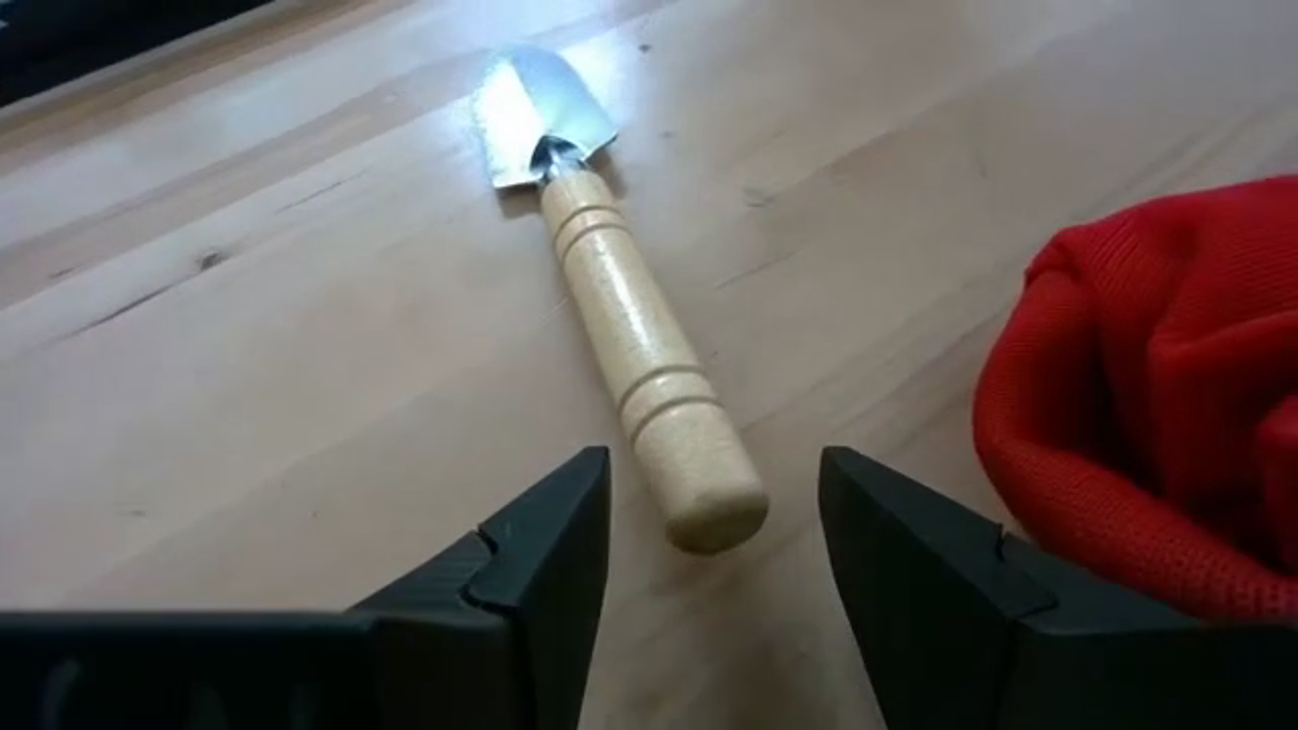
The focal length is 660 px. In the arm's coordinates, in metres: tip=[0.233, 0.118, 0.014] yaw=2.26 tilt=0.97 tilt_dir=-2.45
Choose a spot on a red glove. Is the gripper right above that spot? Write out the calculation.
Red glove: pixel (1138, 398)
Going straight down, the gripper lands at: (714, 485)
Error right in the image ≈ 0.051 m
Error up in the image ≈ -0.004 m
Image right, in the arm's axes = (cos(yaw), sin(yaw)) = (cos(2.26), sin(2.26)) = (-0.636, 0.772)
Image up, in the arm's axes = (-sin(yaw), cos(yaw)) = (-0.772, -0.636)
Move = error right × image right + error up × image up = 0.051 × (-0.636, 0.772) + (-0.004) × (-0.772, -0.636) = (-0.029, 0.042) m
Goal = tip + move = (0.233, 0.118) + (-0.029, 0.042) = (0.204, 0.160) m
Distance to move = √((-0.029)² + 0.042²) = 0.051 m
Lined up (within 0.02 m)? 0.051 ≥ 0.02, so no
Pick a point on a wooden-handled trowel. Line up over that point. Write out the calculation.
Wooden-handled trowel: pixel (542, 120)
Going straight down, the gripper lands at: (714, 485)
Error right in the image ≈ -0.043 m
Error up in the image ≈ 0.125 m
Image right, in the arm's axes = (cos(yaw), sin(yaw)) = (cos(2.26), sin(2.26)) = (-0.636, 0.772)
Image up, in the arm's axes = (-sin(yaw), cos(yaw)) = (-0.772, -0.636)
Move = error right × image right + error up × image up = -0.043 × (-0.636, 0.772) + 0.125 × (-0.772, -0.636) = (-0.069, -0.113) m
Goal = tip + move = (0.233, 0.118) + (-0.069, -0.113) = (0.164, 0.005) m
Distance to move = √((-0.069)² + (-0.113)²) = 0.132 m
Lined up to begin with (within 0.02 m)? 0.132 ≥ 0.02, so no
